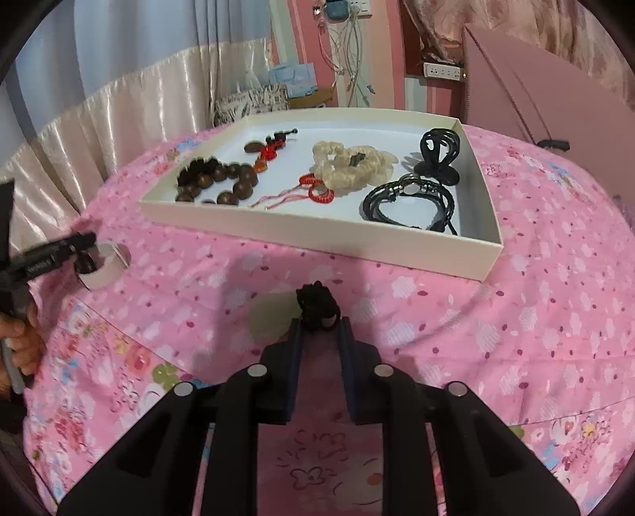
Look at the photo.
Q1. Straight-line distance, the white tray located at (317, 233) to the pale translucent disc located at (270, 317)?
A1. Between the white tray located at (317, 233) and the pale translucent disc located at (270, 317), the distance is 2.3 in.

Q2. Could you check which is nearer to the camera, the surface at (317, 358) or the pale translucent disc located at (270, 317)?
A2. Of the surface at (317, 358) and the pale translucent disc located at (270, 317), the lower depth value goes to the surface at (317, 358).

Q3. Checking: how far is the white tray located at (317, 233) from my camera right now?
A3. The distance between the lens and the white tray located at (317, 233) is 6.0 in.

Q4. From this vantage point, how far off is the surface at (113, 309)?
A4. From where the picture was taken, the surface at (113, 309) is about 6.2 in away.

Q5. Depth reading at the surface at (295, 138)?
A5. The estimated depth of the surface at (295, 138) from the camera is 12.2 in.

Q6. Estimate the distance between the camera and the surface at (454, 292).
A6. Along the camera's viewing axis, the surface at (454, 292) is 5.1 in out.

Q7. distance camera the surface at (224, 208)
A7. The surface at (224, 208) sits 6.5 in from the camera.

